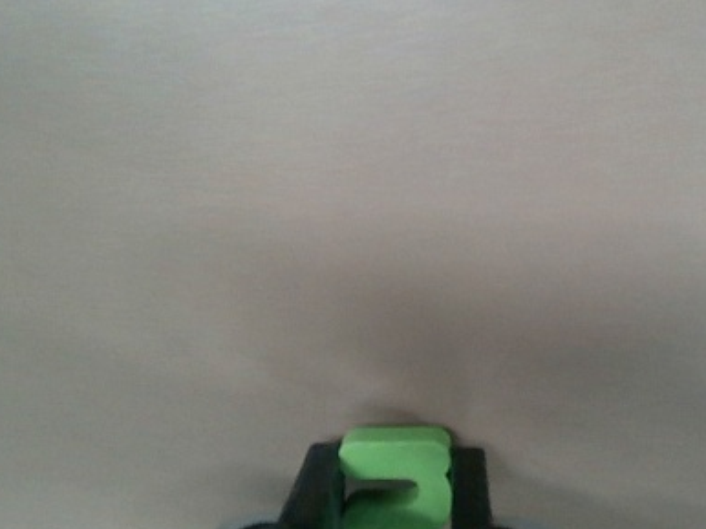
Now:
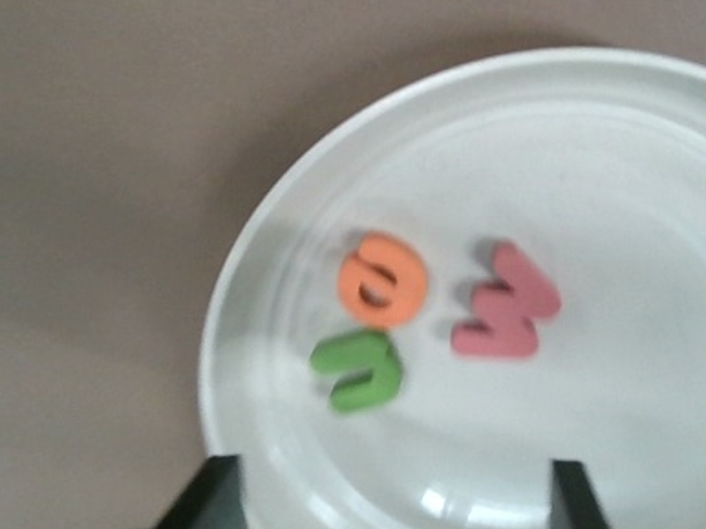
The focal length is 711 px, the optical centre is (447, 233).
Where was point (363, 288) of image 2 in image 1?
out of view
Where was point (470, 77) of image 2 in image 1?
out of view
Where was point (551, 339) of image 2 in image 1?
out of view
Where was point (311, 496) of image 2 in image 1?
out of view
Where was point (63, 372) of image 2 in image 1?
out of view
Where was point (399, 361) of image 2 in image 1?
out of view
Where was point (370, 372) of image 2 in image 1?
out of view
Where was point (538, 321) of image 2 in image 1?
out of view
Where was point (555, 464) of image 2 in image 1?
on the gripper
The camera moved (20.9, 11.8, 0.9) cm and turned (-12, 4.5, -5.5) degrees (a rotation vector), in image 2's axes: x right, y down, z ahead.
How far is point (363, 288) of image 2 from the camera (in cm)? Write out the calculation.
Match in image 1: out of view, so can't triangulate
Depth by eye ≈ 20.6 cm
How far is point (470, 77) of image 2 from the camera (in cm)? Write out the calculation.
Match in image 1: out of view, so can't triangulate
Depth by eye ≈ 16.9 cm
